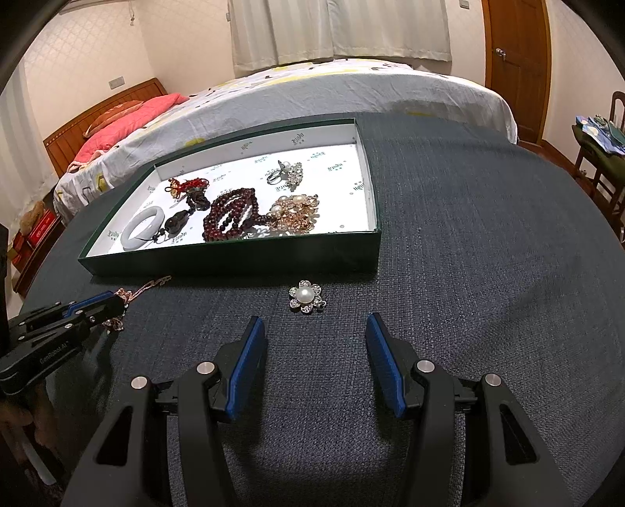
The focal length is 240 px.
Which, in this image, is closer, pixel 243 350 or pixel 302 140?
pixel 243 350

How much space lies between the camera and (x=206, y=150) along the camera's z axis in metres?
0.297

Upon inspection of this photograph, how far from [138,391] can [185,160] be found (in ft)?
1.156

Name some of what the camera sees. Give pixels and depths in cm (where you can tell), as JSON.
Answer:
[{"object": "bed", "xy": [332, 94], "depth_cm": 43.4}, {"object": "crystal brooch", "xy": [294, 172], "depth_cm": 24.3}, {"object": "silver ring", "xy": [274, 176]}, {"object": "pearl flower brooch", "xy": [306, 297], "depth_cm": 14.0}]

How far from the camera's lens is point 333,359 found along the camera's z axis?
0.119m

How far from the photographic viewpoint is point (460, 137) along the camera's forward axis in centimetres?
28.6

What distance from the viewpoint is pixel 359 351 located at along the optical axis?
0.120 m

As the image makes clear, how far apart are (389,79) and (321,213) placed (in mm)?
436

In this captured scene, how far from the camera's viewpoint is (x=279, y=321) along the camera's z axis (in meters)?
0.139

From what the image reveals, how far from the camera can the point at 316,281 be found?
15.3 cm

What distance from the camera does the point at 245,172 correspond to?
27.4cm

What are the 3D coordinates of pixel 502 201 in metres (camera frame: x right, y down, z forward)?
(0.183, -0.059, 0.177)

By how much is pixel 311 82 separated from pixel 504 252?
511 mm

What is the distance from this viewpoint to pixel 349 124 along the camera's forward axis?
26.1cm

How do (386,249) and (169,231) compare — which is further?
(169,231)

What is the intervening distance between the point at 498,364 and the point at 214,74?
2357 mm

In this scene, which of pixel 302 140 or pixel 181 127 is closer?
pixel 302 140

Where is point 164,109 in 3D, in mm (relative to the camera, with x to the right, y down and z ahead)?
(-991, -996, 1096)
